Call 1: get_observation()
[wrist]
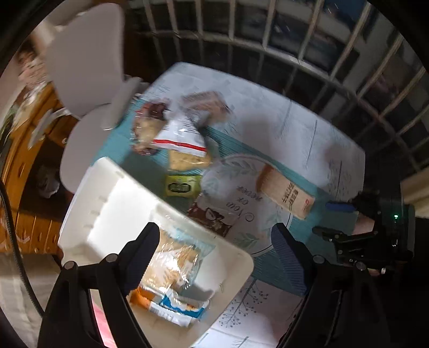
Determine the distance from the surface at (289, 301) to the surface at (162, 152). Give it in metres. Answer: 0.432 meters
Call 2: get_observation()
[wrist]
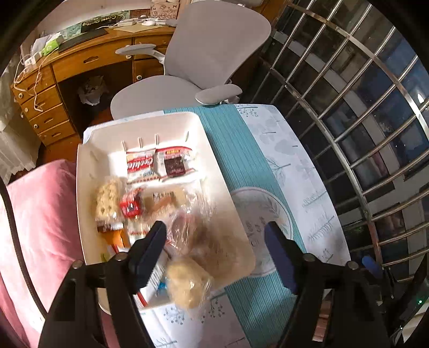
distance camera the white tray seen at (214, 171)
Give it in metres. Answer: 0.283 meters
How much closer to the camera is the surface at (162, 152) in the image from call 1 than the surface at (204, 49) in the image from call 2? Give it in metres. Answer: 0.215 meters
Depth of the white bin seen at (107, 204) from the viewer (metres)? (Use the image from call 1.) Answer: 0.319 meters
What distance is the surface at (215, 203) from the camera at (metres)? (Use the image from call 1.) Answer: 0.318 meters
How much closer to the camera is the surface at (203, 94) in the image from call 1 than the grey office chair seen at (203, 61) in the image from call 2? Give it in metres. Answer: 0.253 meters
